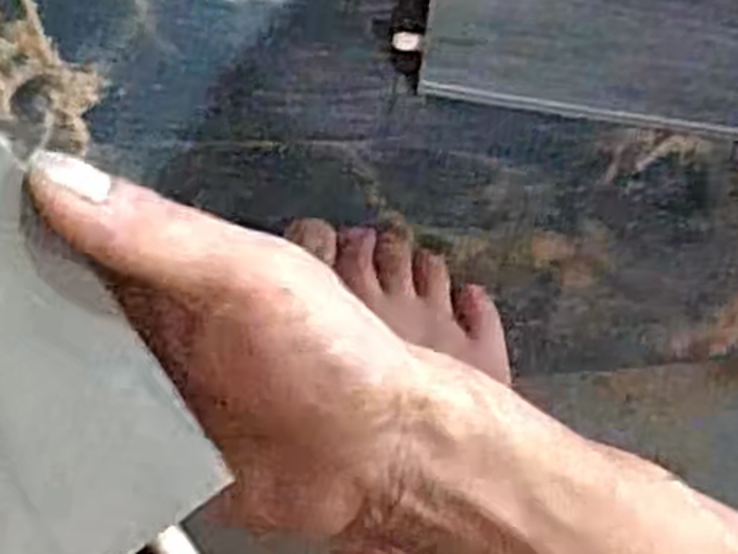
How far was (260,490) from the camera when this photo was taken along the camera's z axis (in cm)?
29.2

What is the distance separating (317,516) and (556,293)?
247 mm

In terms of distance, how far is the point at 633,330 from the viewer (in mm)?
520

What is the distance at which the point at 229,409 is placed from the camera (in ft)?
0.92

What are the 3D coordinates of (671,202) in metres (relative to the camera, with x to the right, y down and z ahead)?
(0.140, -0.035, 0.525)

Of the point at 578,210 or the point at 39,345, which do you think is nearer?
the point at 39,345

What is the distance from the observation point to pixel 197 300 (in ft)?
0.85

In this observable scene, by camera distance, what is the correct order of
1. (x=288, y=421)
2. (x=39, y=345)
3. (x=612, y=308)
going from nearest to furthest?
(x=39, y=345) → (x=288, y=421) → (x=612, y=308)

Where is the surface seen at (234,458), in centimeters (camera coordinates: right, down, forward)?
(-3.6, 4.8, 28.8)

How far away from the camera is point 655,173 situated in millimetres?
526

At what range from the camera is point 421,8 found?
0.52m

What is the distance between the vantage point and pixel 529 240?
52.0cm

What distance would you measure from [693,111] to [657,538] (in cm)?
27.4

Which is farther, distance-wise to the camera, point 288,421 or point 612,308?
point 612,308

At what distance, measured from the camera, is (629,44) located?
52.4 centimetres

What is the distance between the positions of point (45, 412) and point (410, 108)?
0.983ft

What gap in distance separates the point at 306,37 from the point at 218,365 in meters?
0.28

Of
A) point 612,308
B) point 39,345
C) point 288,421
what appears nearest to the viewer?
point 39,345

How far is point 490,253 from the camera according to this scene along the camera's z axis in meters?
0.52

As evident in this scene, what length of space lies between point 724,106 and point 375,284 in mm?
186

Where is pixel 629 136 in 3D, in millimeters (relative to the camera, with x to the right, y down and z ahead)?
(121, -66, 528)

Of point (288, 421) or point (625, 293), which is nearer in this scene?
point (288, 421)

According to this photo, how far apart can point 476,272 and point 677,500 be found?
21.6cm
